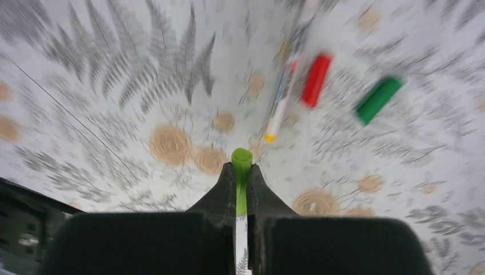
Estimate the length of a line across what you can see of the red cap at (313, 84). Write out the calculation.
Physical size ≈ 3.9 cm
Opposite edges: (307, 105), (324, 54)
Size in the image = √((324 - 307)² + (105 - 54)²) = 54 px
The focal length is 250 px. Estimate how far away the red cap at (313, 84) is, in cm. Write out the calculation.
Distance = focal length · physical size / size in the image = 250 · 3.9 / 54 = 18.1 cm
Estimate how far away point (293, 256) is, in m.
0.031
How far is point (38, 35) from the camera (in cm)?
21.6
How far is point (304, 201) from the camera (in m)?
0.231
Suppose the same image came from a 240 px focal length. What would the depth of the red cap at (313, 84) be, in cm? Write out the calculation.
Distance = focal length · physical size / size in the image = 240 · 3.9 / 54 = 17.3 cm
